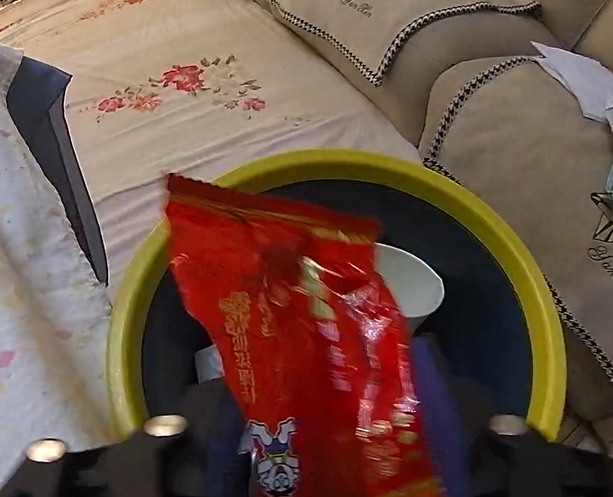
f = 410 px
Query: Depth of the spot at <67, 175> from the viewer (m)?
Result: That's 0.433 m.
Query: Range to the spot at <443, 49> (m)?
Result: 0.753 m, roughly.
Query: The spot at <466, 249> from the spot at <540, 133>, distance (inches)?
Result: About 20.4 in.
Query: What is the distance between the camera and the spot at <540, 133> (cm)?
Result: Approximately 61.5 cm.
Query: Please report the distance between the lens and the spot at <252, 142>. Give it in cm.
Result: Around 92.4 cm.
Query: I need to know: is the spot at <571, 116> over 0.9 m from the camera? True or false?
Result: false
